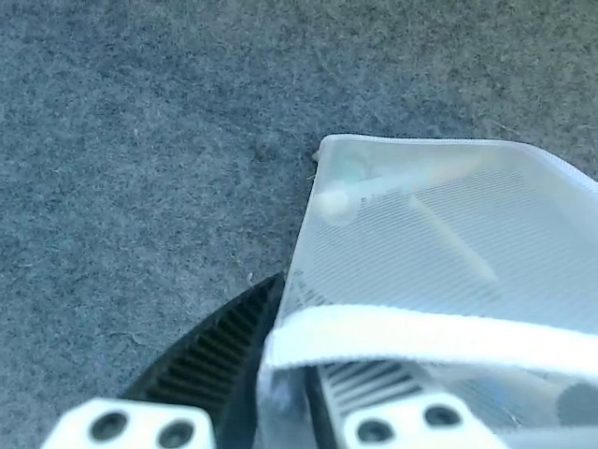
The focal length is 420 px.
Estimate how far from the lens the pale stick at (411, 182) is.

24.3 centimetres.

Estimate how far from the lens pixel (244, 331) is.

10.4 centimetres.

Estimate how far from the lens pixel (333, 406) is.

8.0 centimetres.

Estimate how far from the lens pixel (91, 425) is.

7.3 centimetres.

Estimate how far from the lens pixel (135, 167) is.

25.5 centimetres.

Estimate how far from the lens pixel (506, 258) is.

23.5 centimetres.

